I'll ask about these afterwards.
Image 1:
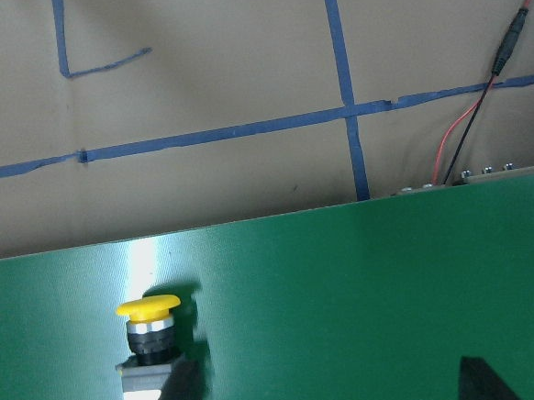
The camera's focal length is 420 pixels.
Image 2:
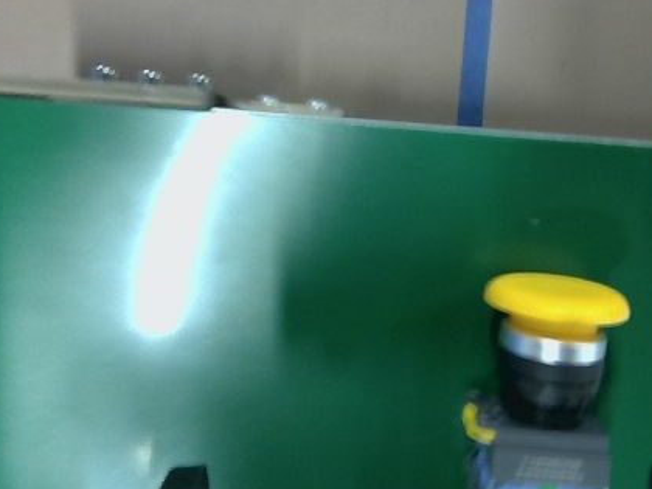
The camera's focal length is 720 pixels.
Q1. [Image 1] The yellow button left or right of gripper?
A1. left

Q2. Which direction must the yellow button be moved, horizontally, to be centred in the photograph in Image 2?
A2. left

